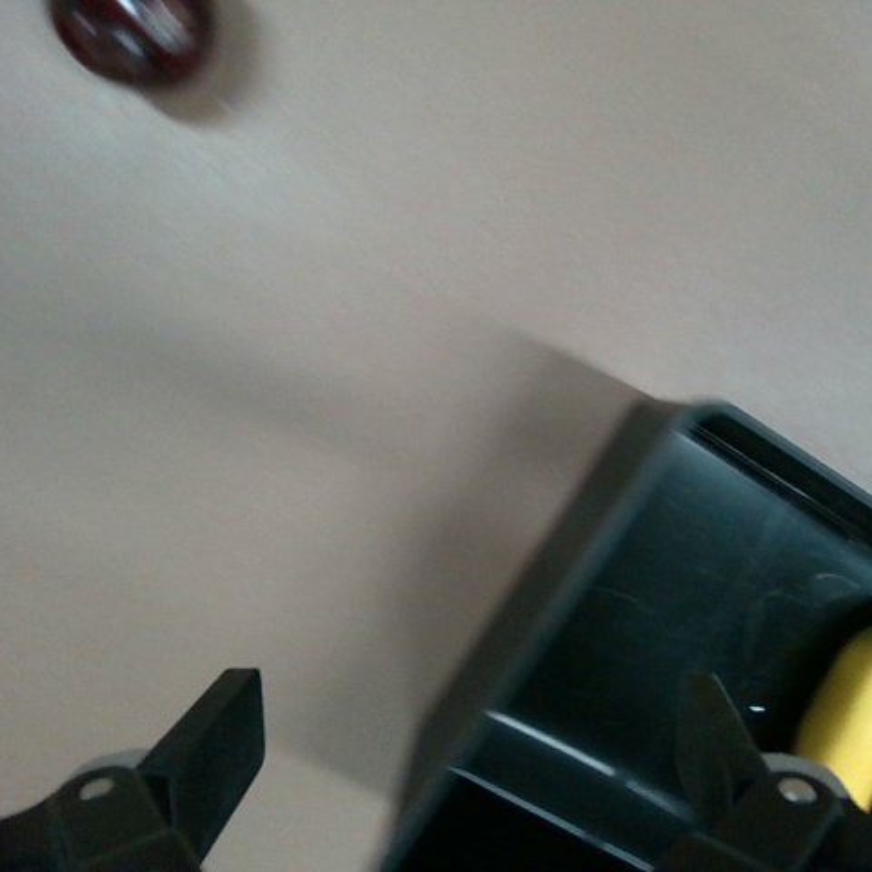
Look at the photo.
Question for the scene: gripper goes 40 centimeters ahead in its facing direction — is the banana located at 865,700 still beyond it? No.
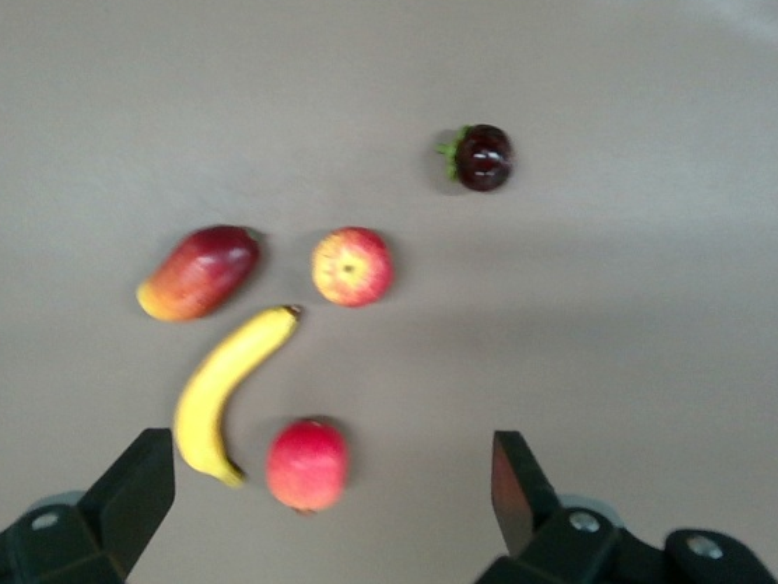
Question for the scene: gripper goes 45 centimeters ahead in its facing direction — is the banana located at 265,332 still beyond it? No.
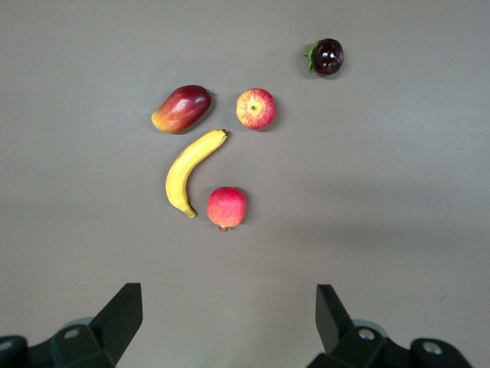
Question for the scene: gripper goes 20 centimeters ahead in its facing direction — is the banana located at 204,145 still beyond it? Yes.
